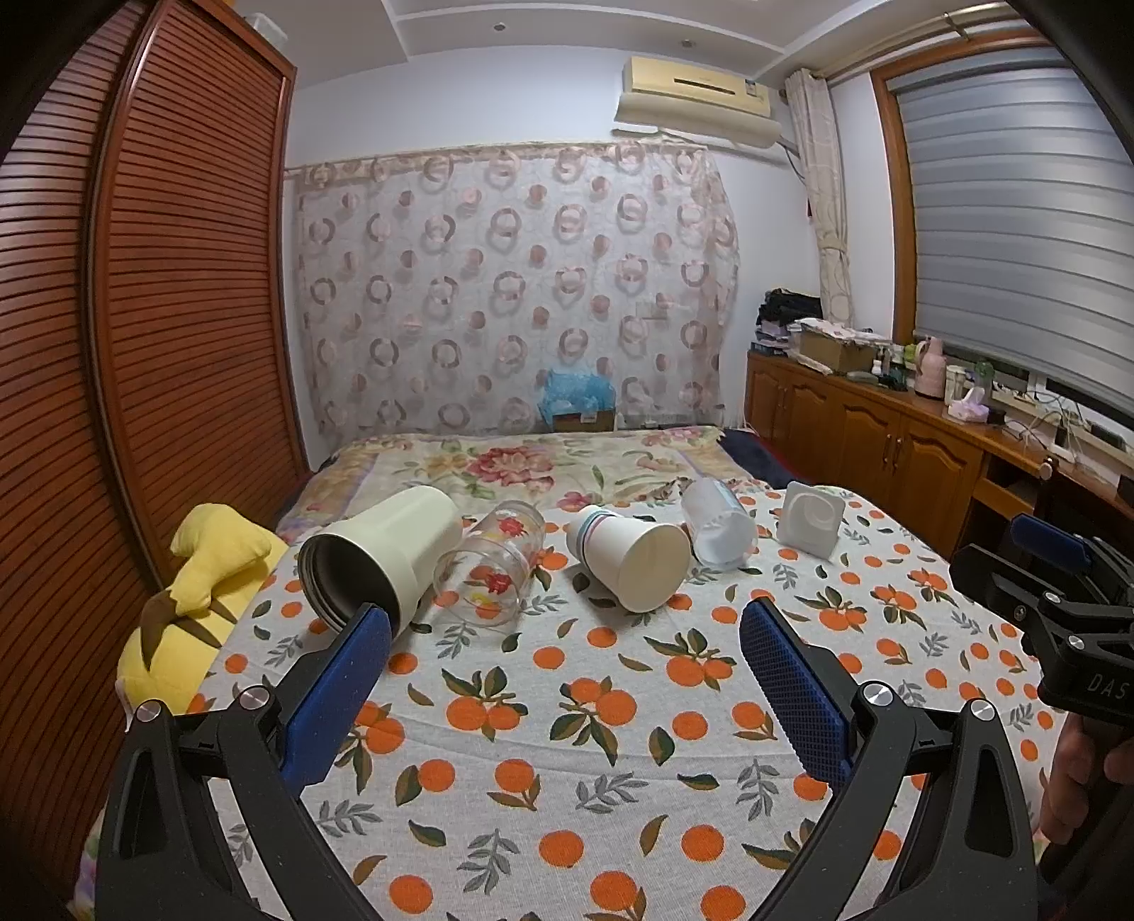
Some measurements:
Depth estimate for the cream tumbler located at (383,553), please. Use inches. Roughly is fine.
10 in
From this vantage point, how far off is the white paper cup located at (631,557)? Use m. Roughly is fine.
0.30 m
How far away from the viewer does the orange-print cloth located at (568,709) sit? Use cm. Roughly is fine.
24 cm
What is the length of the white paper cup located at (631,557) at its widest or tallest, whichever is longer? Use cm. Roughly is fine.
10 cm
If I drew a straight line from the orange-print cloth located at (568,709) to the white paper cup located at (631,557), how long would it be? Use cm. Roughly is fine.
11 cm
